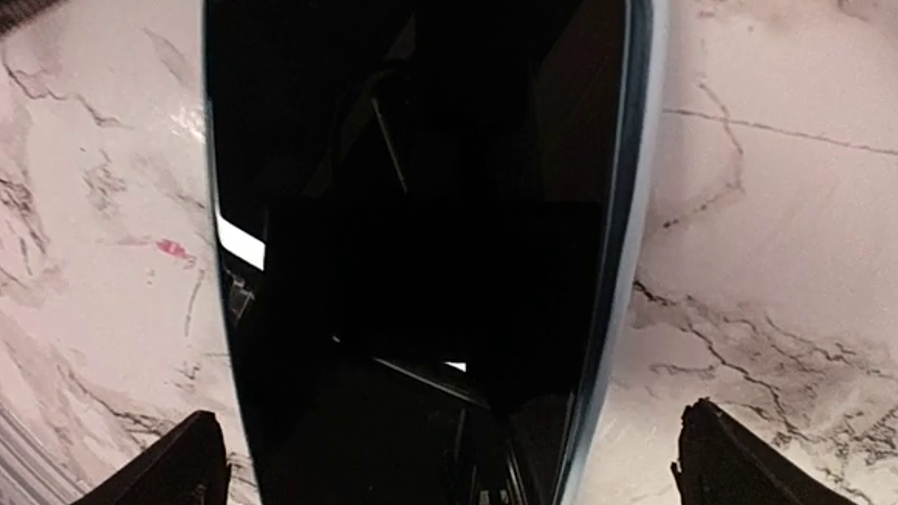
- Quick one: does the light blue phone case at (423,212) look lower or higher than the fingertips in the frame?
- higher
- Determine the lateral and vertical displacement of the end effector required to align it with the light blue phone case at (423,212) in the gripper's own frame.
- 0.005 m left, then 0.043 m up
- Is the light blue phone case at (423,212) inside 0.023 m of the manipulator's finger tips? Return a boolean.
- false
